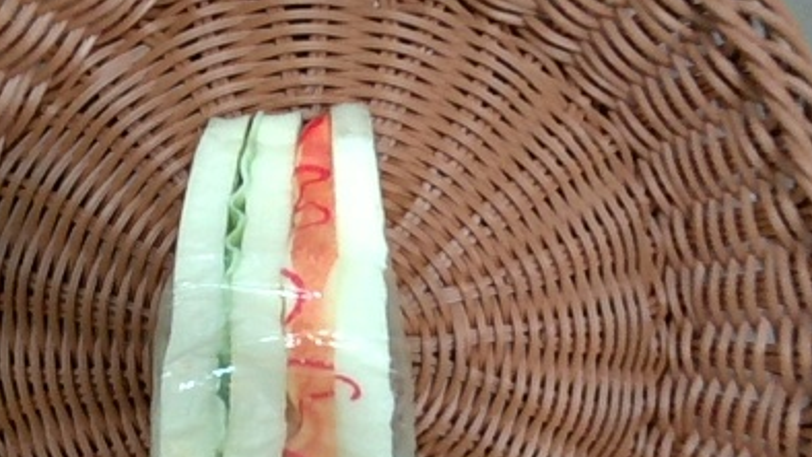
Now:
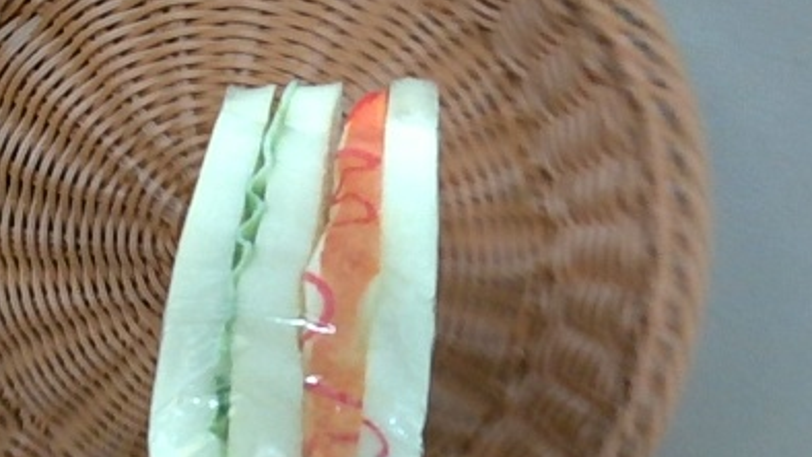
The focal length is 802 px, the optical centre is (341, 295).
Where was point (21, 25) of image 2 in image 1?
[120, 53]
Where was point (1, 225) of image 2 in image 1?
[47, 277]
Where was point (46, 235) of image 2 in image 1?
[103, 298]
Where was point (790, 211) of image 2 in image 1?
out of view
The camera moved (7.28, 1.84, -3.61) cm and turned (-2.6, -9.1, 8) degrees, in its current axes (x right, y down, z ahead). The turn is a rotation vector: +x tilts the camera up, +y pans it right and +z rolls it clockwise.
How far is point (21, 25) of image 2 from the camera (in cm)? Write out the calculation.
In image 1: (120, 53)
Lens distortion: small
Without the rotation = (120, 53) rotated by (2.6, 9.1, -8) degrees = (217, 46)
Shift in x = 217 - 21 = 196 px
Pixels from centre = 217 - 341 = -124 px
Depth = (focal length * move right - pixels from centre * move ahead) / shift = (802 * 7.28 - (-124) * (-3.61)) / 196 = (5838.56 - 447.64) / 196 = 5390.92 / 196 = 27.5 cm
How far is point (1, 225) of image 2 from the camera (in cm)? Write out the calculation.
In image 1: (47, 277)
Lens distortion: small
Without the rotation = (47, 277) rotated by (2.6, 9.1, -8) degrees = (182, 273)
Shift in x = 182 - 1 = 181 px
Pixels from centre = 182 - 341 = -159 px
Depth = (focal length * move right - pixels from centre * move ahead) / shift = (802 * 7.28 - (-159) * (-3.61)) / 181 = (5838.56 - 573.99) / 181 = 5264.57 / 181 = 29.1 cm
